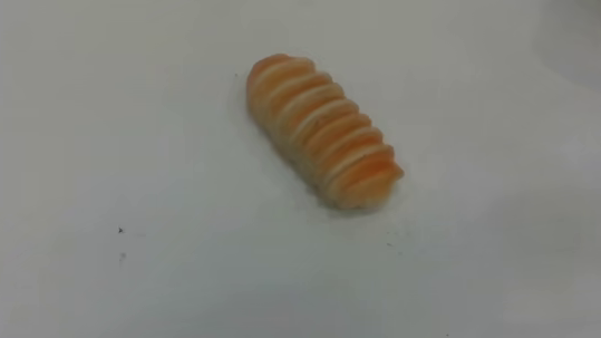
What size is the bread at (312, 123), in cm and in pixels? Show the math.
Real size ≈ 13.8 cm
Opposite edges: (257, 62), (384, 201)
Size in the image = sqrt((384 - 257)^2 + (201 - 62)^2) = 188 px
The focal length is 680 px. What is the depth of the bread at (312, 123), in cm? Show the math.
Depth = focal length * real size / size in the image = 680 * 13.8 / 188 = 49.9 cm
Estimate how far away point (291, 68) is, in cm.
48.7
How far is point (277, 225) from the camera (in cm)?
48.9
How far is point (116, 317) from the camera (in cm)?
45.5
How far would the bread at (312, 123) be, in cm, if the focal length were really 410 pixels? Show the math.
Depth = focal length * real size / size in the image = 410 * 13.8 / 188 = 30.1 cm
